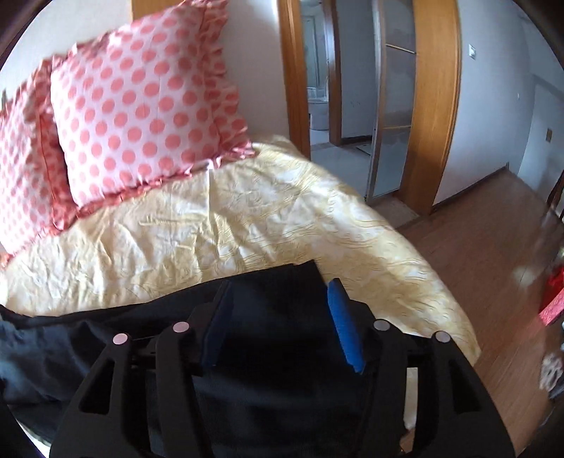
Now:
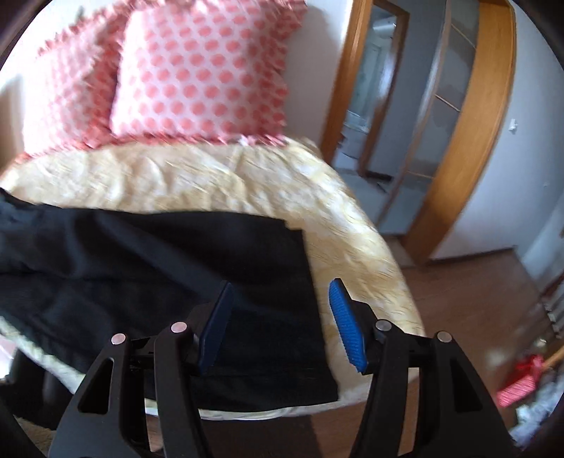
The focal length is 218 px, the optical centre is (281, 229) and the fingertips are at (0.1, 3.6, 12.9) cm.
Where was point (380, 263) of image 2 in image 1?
[408, 266]
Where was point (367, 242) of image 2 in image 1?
[387, 246]
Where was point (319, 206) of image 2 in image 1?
[320, 219]
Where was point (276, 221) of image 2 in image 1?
[285, 267]
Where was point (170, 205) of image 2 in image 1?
[158, 281]
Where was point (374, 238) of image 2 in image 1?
[393, 238]
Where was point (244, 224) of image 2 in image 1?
[249, 290]
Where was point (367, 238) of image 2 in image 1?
[386, 241]
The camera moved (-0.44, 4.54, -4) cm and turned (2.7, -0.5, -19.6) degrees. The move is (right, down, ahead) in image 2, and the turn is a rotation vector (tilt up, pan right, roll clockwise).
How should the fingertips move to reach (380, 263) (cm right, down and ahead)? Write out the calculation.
Same point in image 1: (408, 266)
Lens distortion: too large to triangulate
Depth ≈ 21.2 cm
Right of the camera ≈ 10.4 cm
Down from the camera ≈ 3.6 cm
Offset = (right, down, depth) - fingertips = (10.4, 3.6, 21.2) - (0.1, 3.6, 12.9) = (10.3, 0.0, 8.3) cm
Between the fingers? no
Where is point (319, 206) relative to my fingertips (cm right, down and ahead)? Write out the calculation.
Same point in image 1: (320, 219)
Lens distortion: small
With the camera's turn undone = (320, 219) rotated by (-2.7, 0.5, 19.6) degrees = (321, 243)
Disparity in y = 243 - 206 = 37 px
Pixels from centre = 243 - 229 = 14 px
Depth = (focal length · move down - pixels from centre · move ahead) / disparity = (218 · 4.54 - 14 · (-4)) / 37 = (989.72 - (-56)) / 37 = 1045.72 / 37 = 28.3 cm
Right of the camera ≈ 5.1 cm
Down from the camera ≈ -2.9 cm
Offset = (right, down, depth) - fingertips = (5.1, -2.9, 28.3) - (0.1, 3.6, 12.9) = (5.0, -6.5, 15.4) cm
Between the fingers? no
